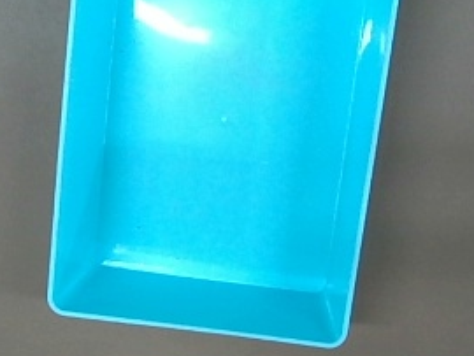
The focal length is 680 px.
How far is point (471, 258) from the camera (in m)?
0.64
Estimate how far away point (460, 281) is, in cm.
63.8
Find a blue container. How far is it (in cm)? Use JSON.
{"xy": [229, 44], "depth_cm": 60.3}
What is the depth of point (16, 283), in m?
0.64
